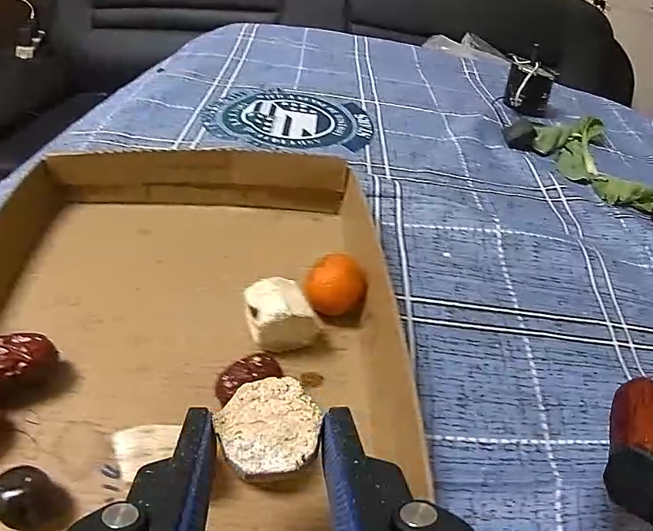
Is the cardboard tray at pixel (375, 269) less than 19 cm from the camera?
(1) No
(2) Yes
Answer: (1) No
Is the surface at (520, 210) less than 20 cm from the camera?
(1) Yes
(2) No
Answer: (2) No
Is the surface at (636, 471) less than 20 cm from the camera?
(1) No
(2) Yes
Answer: (2) Yes
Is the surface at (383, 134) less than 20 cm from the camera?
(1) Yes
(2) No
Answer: (2) No
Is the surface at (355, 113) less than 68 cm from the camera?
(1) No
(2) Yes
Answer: (2) Yes
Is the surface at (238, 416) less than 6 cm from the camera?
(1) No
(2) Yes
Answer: (1) No
